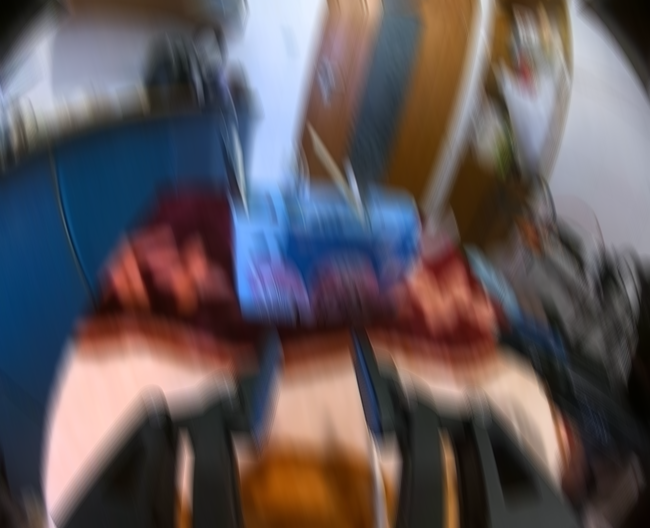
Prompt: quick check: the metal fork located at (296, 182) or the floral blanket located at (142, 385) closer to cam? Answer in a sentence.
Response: It's the floral blanket.

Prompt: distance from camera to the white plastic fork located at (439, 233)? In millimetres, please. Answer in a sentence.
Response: I'd estimate 243 mm.

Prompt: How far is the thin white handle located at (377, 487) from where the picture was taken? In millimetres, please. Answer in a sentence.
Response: It's about 130 mm away.

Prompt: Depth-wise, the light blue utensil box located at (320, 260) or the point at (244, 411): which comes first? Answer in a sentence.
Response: The point at (244, 411) sits closer.

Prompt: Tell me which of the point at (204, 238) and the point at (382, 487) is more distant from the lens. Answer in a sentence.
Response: The point at (204, 238) is the more distant one.

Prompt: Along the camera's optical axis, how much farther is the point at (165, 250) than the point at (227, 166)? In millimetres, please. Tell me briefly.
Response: by 124 mm

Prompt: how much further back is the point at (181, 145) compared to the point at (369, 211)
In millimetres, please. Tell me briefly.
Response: By about 451 mm.

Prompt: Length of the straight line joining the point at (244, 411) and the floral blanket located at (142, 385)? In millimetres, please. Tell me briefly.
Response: About 156 mm, straight-line.

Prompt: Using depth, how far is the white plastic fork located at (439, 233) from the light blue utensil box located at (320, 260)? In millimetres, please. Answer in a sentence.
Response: It's about 134 mm.

